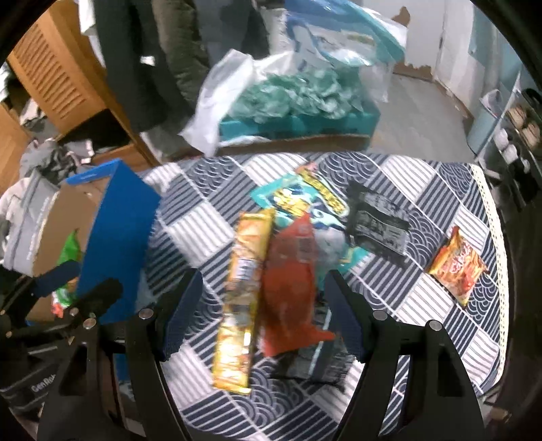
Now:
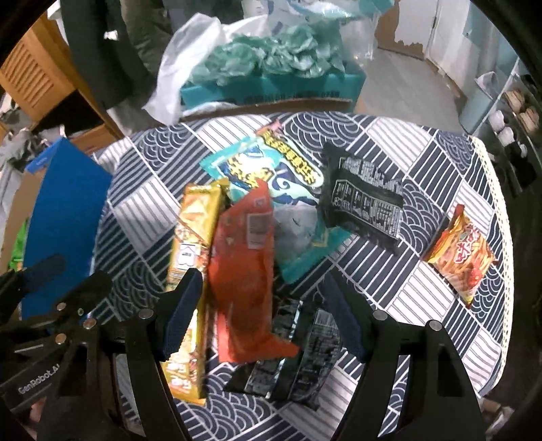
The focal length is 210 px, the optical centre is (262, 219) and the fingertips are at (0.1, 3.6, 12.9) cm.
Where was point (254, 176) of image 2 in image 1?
[297, 208]
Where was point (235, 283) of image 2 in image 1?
[287, 289]
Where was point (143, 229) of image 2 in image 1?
[197, 246]
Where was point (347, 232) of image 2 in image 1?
[366, 251]
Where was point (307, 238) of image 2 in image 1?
[336, 256]
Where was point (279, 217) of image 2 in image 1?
[316, 239]
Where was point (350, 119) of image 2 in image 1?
[368, 158]
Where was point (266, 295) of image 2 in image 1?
[310, 297]
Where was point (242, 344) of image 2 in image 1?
[285, 339]
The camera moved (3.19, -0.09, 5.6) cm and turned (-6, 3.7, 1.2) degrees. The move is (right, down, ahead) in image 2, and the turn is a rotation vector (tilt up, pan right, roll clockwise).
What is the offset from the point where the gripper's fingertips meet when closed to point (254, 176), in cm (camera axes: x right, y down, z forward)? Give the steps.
Match in image 1: (297, 208)
Lens distortion: small
With the camera's turn undone = (297, 208) rotated by (6, -3.7, -1.2) degrees = (283, 185)
Parallax in x = 283 - 254 = 29 px
Pixels from centre = 283 - 262 = 21 px
Depth = (focal length × move right - pixels from centre × move ahead) / parallax = (210 × 3.19 - 21 × 5.6) / 29 = (669.9 - 117.6) / 29 = 552.3 / 29 = 19.0 cm
Right of the camera = (x - centre x) × depth / focal length = (254 - 262) × 19.0 / 210 = -0.7 cm
Down from the camera = (y - centre y) × depth / focal length = (176 - 219) × 19.0 / 210 = -3.9 cm
Offset = (right, down, depth) - fingertips = (-0.7, -3.9, 19.0) - (0.1, 3.6, 12.9) = (-0.8, -7.5, 6.1) cm
Would closing now pinch that exact spot? no
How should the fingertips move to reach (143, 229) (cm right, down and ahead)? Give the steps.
Match in image 1: (197, 246)
Lens distortion: too large to triangulate
Depth by eye ≈ 21.6 cm
Right of the camera ≈ -13.9 cm
Down from the camera ≈ 1.1 cm
Offset = (right, down, depth) - fingertips = (-13.9, 1.1, 21.6) - (0.1, 3.6, 12.9) = (-14.0, -2.5, 8.7) cm
Would closing now pinch that exact spot? no
